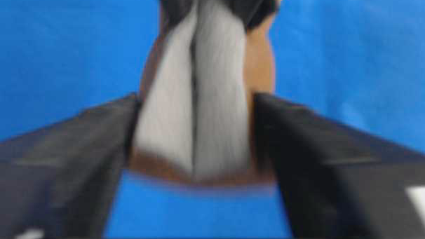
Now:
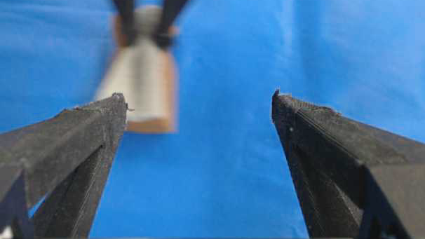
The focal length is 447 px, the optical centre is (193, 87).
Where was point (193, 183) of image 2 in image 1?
[184, 206]
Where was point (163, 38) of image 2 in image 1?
moved
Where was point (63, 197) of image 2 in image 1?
on the gripper
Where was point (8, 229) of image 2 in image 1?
on the gripper
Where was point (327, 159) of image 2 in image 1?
on the gripper
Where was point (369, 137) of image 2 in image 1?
on the gripper
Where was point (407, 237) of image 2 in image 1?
on the gripper
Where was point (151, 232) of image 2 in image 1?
out of view
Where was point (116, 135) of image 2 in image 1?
on the gripper
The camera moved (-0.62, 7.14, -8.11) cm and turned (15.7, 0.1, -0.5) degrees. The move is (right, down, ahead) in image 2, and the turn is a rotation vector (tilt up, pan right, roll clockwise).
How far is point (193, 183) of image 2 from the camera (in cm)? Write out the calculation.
Match in image 1: (184, 206)
Lens distortion: small
With the camera's turn undone = (184, 206) rotated by (-15.7, -0.1, 0.5) degrees = (180, 351)
Shift in y = 351 - 183 = 168 px
Pixels from centre = 351 - 87 = 264 px
Depth = (focal length * move down - pixels from centre * move ahead) / shift = (447 * 7.14 - 264 * (-8.11)) / 168 = (3191.58 - (-2141.04)) / 168 = 5332.62 / 168 = 31.7 cm
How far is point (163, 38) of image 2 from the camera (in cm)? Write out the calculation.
Match in image 1: it moved, so can't triangulate
Depth by eye: about 30.0 cm
